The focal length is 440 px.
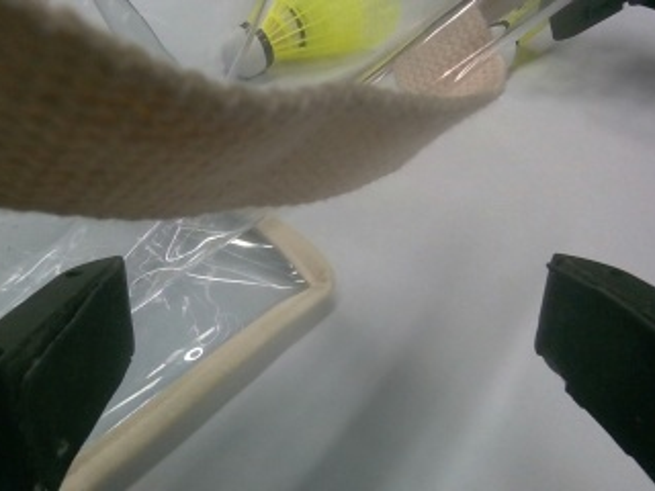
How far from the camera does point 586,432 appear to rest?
0.153m

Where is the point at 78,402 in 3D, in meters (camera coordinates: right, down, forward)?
(-0.040, 0.025, 0.068)

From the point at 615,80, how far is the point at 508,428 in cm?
31.2

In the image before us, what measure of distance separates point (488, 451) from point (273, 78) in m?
0.224

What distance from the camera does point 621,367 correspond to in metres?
0.075

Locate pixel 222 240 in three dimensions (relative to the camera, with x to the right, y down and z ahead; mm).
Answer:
(-41, -2, 167)

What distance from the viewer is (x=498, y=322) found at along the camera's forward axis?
0.176m

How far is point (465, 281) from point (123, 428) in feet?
0.448

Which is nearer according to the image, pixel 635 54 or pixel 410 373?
pixel 410 373

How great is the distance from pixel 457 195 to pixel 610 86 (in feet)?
0.674

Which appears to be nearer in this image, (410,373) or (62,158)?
(62,158)

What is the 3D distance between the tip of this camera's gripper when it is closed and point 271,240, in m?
0.058

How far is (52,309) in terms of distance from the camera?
6.4 cm

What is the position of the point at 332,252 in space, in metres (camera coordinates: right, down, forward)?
(0.002, 0.003, 0.182)

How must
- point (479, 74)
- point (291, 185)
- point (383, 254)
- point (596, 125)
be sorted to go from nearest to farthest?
1. point (291, 185)
2. point (479, 74)
3. point (383, 254)
4. point (596, 125)

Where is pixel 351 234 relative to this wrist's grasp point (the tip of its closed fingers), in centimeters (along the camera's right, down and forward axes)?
(0.9, -1.1, 7.8)

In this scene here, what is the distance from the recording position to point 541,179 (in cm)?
24.6

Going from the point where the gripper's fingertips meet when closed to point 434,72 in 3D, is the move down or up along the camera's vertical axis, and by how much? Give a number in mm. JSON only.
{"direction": "up", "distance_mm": 50}

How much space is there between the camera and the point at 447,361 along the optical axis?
0.160m

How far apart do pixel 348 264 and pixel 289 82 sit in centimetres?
13.7

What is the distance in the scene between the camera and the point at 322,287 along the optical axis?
159 millimetres

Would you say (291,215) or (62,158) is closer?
(62,158)

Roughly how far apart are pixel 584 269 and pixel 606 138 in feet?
0.816

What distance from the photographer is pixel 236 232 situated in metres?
0.169

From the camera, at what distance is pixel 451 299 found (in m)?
0.179

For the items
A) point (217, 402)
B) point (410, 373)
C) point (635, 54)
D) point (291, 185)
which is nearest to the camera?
point (291, 185)

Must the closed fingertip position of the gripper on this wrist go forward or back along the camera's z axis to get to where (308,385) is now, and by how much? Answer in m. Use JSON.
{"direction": "forward", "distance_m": 0.030}
